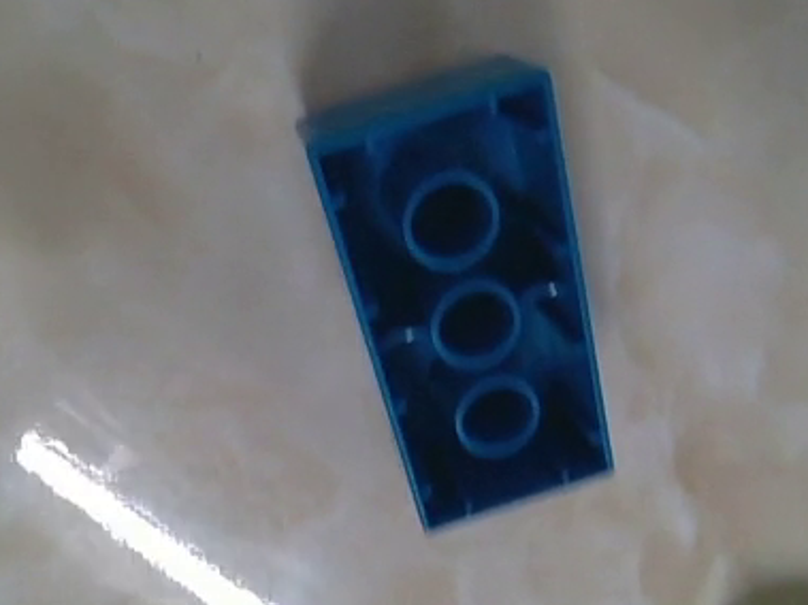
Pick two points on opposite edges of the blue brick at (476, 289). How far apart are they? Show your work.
Actual size ≈ 3.1 cm
Endpoints: (363, 325), (578, 258)
Size in the image = sqrt((578 - 363)^2 + (325 - 258)^2) = 225 px
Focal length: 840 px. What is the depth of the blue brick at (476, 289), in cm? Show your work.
Distance = focal length * actual size / size in the image = 840 * 3.1 / 225 = 11.6 cm
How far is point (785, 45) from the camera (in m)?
0.13
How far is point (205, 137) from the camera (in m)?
0.12
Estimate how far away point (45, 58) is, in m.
0.12
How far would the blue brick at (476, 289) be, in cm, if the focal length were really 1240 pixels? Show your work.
Distance = focal length * actual size / size in the image = 1240 * 3.1 / 225 = 17.1 cm
